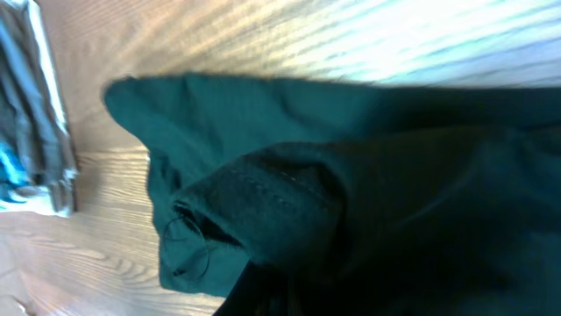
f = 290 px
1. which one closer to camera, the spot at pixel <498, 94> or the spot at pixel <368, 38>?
the spot at pixel <498, 94>
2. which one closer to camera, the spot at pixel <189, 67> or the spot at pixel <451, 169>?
the spot at pixel <451, 169>
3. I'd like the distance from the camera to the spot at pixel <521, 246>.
about 0.152 m
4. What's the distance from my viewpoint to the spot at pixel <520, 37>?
about 0.141 m
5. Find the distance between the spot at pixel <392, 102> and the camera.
about 0.176 m
